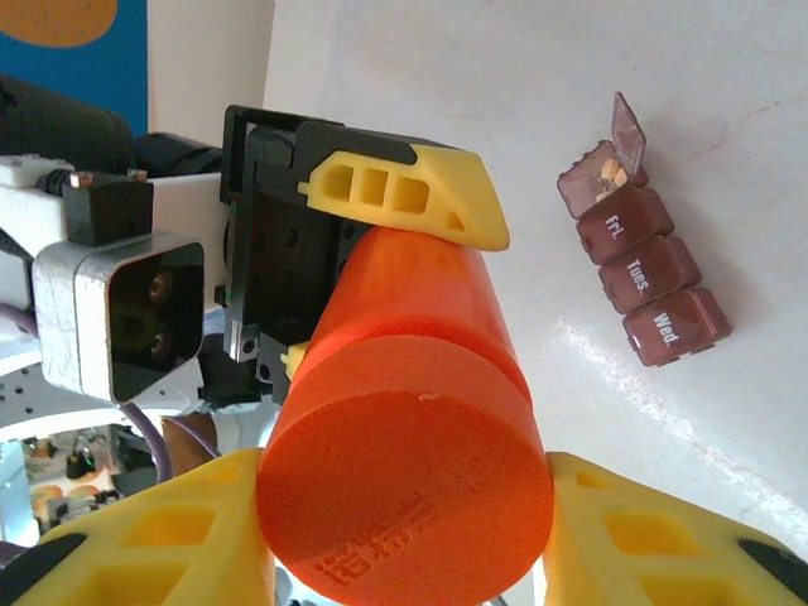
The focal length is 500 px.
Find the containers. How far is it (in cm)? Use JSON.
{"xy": [647, 270], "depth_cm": 24.3}
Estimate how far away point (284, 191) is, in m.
0.16
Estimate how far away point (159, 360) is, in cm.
14.7
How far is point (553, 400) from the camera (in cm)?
32.0
